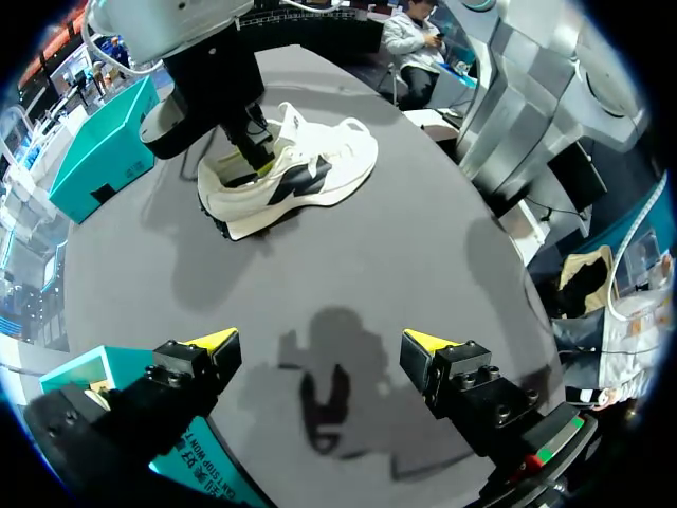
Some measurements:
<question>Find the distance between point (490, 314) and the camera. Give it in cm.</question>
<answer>I'd say 29.2 cm.</answer>
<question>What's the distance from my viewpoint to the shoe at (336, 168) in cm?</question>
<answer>30.7 cm from the camera.</answer>
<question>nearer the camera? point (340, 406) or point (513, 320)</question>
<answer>Point (340, 406), it seems.</answer>
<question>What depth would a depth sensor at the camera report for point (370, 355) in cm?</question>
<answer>26.6 cm from the camera.</answer>
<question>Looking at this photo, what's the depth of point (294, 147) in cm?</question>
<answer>Approximately 25.4 cm.</answer>
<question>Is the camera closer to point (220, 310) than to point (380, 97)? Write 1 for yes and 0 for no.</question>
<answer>1</answer>
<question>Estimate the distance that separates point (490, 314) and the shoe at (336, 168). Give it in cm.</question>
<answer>Just about 34.1 cm.</answer>
